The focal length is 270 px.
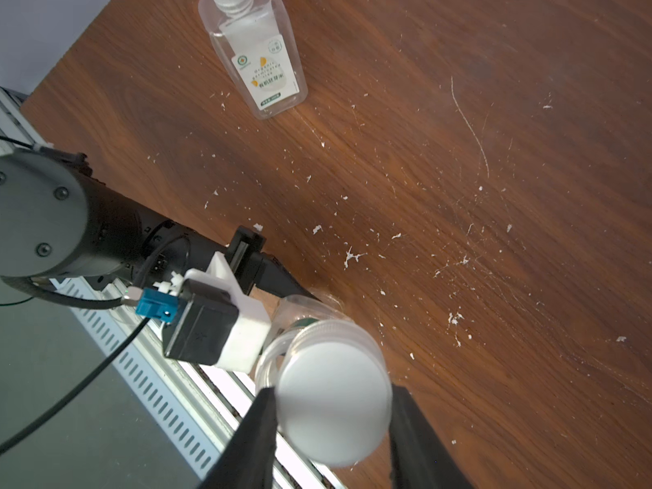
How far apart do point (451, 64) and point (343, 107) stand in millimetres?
164

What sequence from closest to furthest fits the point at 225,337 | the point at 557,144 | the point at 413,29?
the point at 225,337 < the point at 557,144 < the point at 413,29

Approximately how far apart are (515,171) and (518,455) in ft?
1.060

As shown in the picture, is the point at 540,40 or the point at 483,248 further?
the point at 540,40

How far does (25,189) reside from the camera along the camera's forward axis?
141 millimetres

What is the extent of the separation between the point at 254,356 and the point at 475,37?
1.601 feet

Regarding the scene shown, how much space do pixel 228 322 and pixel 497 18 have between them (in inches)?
20.52

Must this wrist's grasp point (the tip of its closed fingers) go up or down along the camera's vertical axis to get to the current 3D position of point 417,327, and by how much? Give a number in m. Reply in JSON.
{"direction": "down", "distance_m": 0.046}

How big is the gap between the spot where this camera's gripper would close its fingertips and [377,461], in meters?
0.308

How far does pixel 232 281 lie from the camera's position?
180mm

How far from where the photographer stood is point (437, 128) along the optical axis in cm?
38.4

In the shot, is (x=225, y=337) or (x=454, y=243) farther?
(x=454, y=243)

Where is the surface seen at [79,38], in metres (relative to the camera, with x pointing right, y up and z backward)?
(-0.414, 0.322, -0.453)

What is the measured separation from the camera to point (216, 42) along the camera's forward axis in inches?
10.78

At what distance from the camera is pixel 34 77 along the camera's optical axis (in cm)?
47.9

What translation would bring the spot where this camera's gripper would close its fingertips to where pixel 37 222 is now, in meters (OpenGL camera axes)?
(-0.151, 0.062, -0.047)

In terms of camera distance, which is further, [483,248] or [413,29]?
[413,29]

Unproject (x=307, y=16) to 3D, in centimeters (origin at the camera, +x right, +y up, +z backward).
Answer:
(-2.9, 32.7, -42.3)

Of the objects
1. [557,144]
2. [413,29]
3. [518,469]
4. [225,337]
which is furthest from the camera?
[413,29]

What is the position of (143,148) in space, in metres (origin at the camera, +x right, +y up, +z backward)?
(-0.278, 0.136, -0.411)

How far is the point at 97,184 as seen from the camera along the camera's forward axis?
0.172 metres

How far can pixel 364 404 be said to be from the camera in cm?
8.6

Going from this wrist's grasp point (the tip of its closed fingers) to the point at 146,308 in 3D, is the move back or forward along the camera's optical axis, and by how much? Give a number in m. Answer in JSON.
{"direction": "forward", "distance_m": 0.046}

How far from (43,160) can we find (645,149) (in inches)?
24.02

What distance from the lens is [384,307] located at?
352 millimetres

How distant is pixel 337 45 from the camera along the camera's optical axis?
41.2cm

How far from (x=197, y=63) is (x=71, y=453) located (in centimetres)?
54.4
